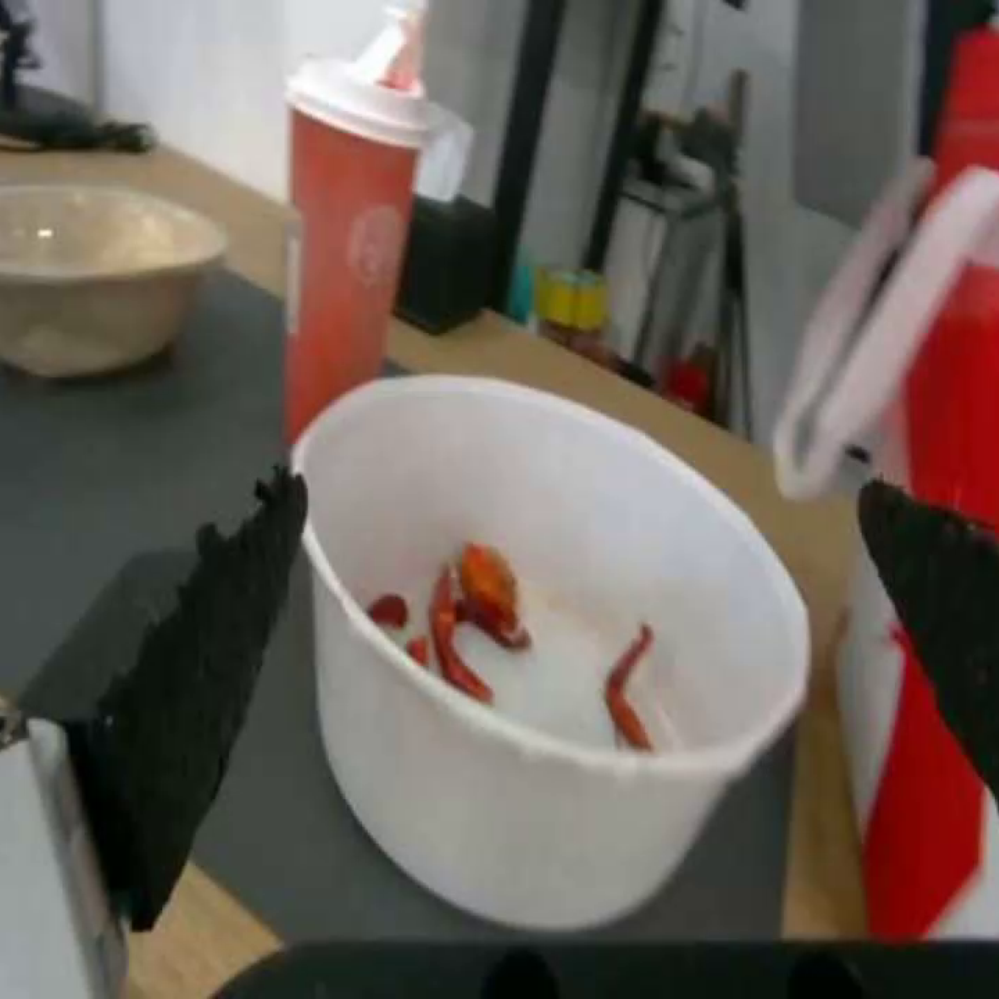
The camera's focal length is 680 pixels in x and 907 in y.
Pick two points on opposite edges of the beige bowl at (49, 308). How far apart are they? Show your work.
Real size ≈ 13.3 cm
Edge pixels: (49, 186), (49, 376)
Size in pixels = 376 - 186 = 190 px
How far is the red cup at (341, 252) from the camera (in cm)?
40.3
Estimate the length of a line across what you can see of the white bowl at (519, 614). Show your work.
Real size ≈ 21.7 cm
Edge pixels: (359, 819), (653, 443)
Size in pixels = √((653 - 359)² + (819 - 443)²) = 477 px
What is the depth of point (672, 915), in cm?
30.1
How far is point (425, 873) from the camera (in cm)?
25.4
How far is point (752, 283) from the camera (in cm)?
273.5
